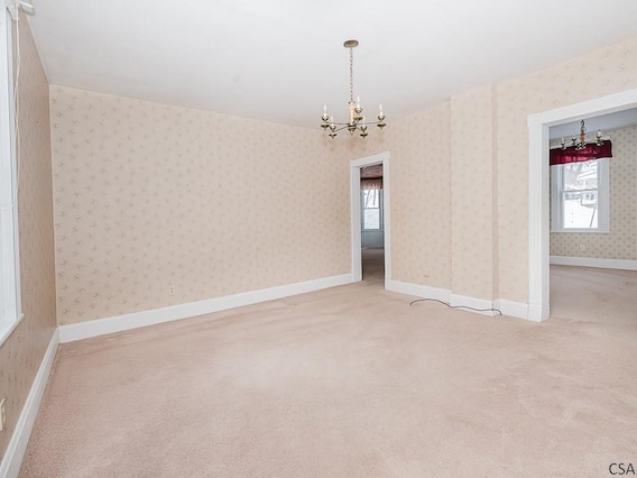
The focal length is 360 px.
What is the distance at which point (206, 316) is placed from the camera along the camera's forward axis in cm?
454

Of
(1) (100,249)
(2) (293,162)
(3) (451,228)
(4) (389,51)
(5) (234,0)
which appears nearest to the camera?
(5) (234,0)

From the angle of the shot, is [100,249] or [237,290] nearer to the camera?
[100,249]

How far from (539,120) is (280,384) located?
3.72 metres

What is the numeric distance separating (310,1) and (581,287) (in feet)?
18.9

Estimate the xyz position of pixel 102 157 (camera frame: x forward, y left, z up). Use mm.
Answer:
(4008, 2385, 899)

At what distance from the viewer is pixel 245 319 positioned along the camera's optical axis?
4379 millimetres

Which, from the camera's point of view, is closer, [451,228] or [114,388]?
[114,388]

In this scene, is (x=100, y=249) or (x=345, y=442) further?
(x=100, y=249)

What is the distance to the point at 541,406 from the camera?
2.20 metres

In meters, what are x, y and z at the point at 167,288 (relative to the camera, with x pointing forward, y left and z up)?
(4.48, 1.86, -0.62)

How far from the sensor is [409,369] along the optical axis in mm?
2794

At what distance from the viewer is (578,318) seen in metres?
4.01

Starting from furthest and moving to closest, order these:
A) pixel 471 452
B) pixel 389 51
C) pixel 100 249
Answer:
1. pixel 100 249
2. pixel 389 51
3. pixel 471 452

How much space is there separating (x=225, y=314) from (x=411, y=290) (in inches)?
109

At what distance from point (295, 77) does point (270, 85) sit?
0.33 metres

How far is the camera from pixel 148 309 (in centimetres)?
434

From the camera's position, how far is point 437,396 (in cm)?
236

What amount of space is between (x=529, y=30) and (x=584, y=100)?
108 cm

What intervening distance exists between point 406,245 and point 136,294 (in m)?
3.82

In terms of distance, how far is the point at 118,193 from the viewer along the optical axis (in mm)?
4120

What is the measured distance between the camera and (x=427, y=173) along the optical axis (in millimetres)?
5194

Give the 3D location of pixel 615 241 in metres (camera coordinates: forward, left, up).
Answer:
(7.32, -6.11, -0.06)
